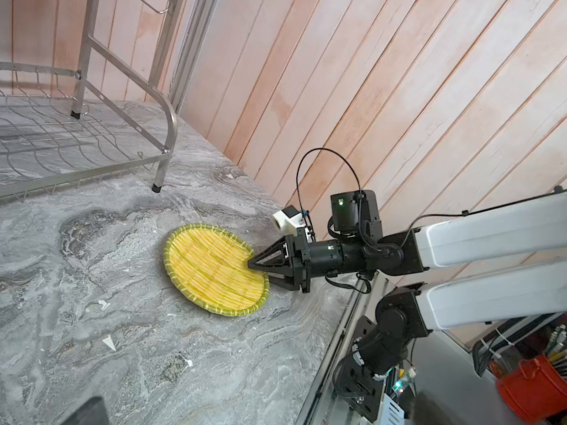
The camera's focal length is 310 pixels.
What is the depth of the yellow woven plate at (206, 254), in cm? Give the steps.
Real size ≈ 17.7 cm
Edges: (168, 238), (265, 302)
Size in the image = √((265 - 168)² + (302 - 238)²) = 116 px
Distance = focal length × real size / size in the image = 310 × 17.7 / 116 = 47.3 cm
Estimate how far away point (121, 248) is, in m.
0.436
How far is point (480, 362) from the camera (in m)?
0.679
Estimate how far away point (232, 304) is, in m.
0.453
